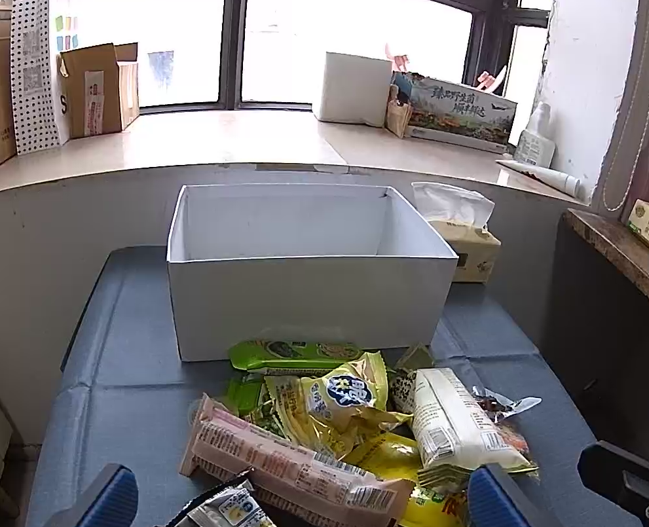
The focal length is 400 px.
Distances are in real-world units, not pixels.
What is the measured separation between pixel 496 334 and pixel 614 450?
1.348ft

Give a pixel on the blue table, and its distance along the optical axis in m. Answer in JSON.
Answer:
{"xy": [117, 408], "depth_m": 0.327}

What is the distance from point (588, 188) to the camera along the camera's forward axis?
744 millimetres

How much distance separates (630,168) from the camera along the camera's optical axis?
2.215ft

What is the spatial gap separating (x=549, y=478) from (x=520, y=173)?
71.1 cm

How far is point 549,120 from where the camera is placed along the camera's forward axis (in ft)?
2.71

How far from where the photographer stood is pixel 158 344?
411mm

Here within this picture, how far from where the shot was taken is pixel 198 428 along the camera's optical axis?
0.28m

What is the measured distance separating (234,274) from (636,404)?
1370 mm

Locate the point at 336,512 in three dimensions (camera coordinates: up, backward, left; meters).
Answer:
(-0.167, -0.235, -0.010)

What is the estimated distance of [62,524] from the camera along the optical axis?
0.06 metres

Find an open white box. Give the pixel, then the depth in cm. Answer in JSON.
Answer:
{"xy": [307, 297], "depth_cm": 38.4}

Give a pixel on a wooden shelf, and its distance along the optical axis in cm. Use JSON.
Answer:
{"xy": [636, 262], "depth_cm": 56.3}

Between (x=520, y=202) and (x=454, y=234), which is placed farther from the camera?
(x=520, y=202)

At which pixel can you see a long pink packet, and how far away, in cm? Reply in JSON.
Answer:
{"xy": [294, 474], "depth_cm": 25.1}

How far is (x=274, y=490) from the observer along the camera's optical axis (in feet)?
0.82

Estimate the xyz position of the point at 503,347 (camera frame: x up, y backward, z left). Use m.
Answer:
(-0.099, -0.476, -0.233)

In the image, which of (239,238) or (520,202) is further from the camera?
(520,202)

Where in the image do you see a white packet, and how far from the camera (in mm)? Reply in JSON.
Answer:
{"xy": [458, 428], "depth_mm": 247}

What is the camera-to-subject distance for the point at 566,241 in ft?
2.53

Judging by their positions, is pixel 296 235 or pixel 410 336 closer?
pixel 410 336

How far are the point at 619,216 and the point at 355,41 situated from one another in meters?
0.82

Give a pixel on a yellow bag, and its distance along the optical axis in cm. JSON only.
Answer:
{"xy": [340, 402], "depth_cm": 28.7}
